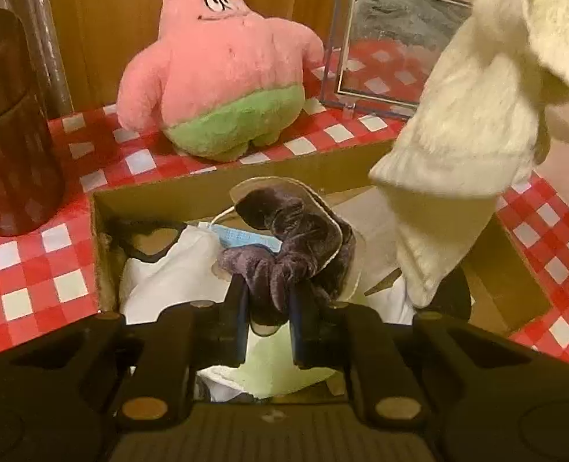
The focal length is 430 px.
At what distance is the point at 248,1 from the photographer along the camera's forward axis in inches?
18.74

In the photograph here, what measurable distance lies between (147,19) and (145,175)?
18.0 cm

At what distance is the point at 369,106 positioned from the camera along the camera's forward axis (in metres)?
0.510

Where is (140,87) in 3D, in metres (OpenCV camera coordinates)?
(-0.131, -0.129, 0.361)

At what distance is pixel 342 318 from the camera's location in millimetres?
100

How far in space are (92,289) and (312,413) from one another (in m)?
0.336

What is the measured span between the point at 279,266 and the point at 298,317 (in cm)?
3.7

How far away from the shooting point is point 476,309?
37.1cm

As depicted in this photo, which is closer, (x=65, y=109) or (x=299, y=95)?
(x=299, y=95)

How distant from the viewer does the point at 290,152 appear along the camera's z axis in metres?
0.463

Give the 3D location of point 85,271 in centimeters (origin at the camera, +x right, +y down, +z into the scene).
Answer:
(-17.9, 4.0, 36.1)

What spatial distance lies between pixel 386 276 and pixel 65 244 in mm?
293

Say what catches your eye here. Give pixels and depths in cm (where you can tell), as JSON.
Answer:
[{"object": "pink starfish plush", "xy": [219, 55], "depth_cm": 36.0}, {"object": "blue face mask", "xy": [246, 238]}, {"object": "dark purple velvet scrunchie", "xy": [289, 241], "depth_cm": 15.8}, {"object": "open cardboard box", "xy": [508, 272], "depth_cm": 35.1}]

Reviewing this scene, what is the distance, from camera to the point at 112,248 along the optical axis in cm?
35.2

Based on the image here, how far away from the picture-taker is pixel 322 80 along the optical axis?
1.717 feet

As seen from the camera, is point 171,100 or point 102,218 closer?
point 102,218

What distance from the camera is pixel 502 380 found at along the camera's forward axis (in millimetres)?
68

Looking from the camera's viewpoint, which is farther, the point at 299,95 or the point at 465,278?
the point at 299,95
